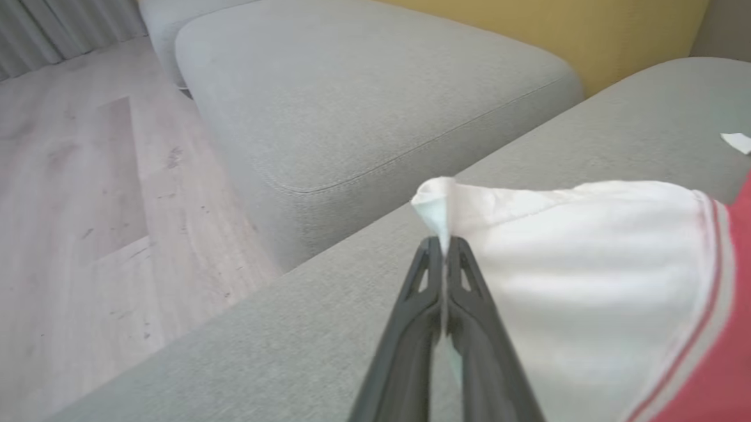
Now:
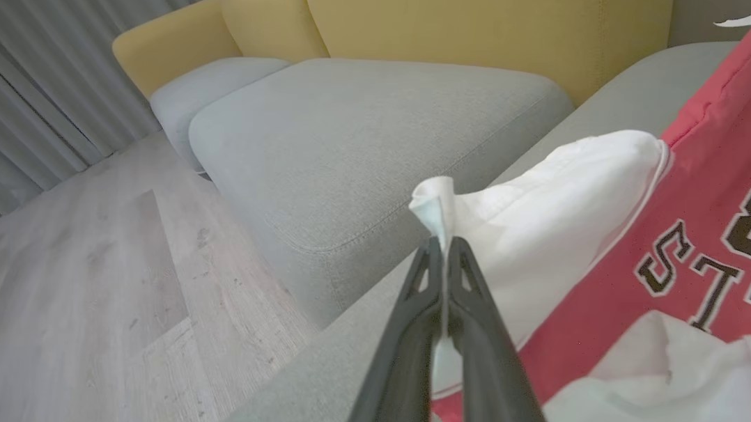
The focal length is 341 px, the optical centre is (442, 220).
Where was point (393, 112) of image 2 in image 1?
[399, 61]
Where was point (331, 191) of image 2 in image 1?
[319, 130]
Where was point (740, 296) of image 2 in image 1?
moved
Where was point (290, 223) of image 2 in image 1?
[268, 157]
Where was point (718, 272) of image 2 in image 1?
moved
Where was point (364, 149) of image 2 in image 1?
[361, 94]
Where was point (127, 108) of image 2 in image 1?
[113, 5]
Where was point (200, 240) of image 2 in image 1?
[172, 160]
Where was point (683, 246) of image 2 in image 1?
moved
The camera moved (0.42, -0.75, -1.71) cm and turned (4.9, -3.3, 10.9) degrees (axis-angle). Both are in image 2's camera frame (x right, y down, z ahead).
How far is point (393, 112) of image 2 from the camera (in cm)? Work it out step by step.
In image 1: (399, 61)
Lens distortion: small
Corrected for the turn = (399, 61) rotated by (-4.9, 3.3, -10.9) degrees = (395, 105)
Parallax in y = 105 − 112 = -7 px, too small to triangulate
Depth by eye ≈ 58.6 cm
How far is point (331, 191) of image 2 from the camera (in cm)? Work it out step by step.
In image 1: (319, 130)
Lens distortion: small
Corrected for the turn = (319, 130) rotated by (-4.9, 3.3, -10.9) degrees = (331, 184)
Parallax in y = 184 − 191 = -7 px, too small to triangulate
Depth by eye ≈ 46.7 cm
